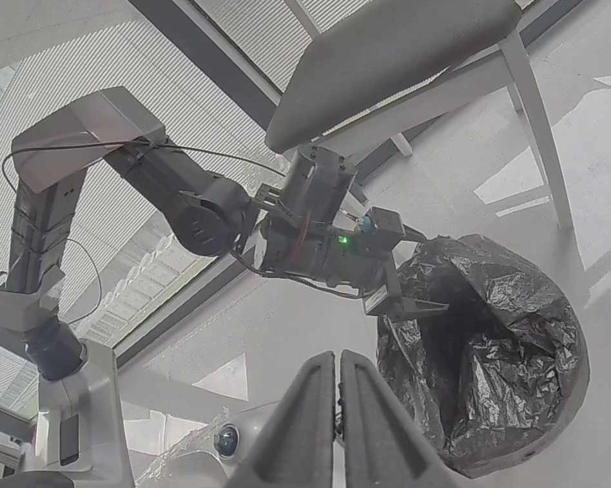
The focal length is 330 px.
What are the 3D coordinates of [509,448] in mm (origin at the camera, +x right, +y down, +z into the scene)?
(174, 190, 247)

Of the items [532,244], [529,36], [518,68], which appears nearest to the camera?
[518,68]

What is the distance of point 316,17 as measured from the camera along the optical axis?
651 mm

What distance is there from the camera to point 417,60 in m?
0.30

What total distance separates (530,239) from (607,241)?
5.56 inches

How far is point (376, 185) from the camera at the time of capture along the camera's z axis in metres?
0.93

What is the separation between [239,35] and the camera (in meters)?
0.73

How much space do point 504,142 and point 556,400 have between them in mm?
636

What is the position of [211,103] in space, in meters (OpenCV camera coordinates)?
(-0.260, -0.368, 0.830)

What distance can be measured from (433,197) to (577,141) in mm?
353

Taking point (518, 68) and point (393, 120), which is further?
point (393, 120)

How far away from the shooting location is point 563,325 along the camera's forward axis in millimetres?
259

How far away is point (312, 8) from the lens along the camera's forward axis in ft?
2.07

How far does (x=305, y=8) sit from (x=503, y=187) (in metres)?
0.60

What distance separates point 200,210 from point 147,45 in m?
0.68

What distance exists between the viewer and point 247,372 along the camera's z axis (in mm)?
885

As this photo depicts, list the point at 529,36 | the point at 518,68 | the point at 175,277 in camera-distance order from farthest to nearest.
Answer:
the point at 175,277, the point at 529,36, the point at 518,68

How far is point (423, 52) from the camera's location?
0.29m

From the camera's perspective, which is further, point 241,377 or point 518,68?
point 241,377

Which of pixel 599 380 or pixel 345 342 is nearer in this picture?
pixel 599 380

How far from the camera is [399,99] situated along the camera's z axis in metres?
0.36

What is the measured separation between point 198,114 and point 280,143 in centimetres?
53.0

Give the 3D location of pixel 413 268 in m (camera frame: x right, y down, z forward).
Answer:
(0.133, 0.033, 0.404)
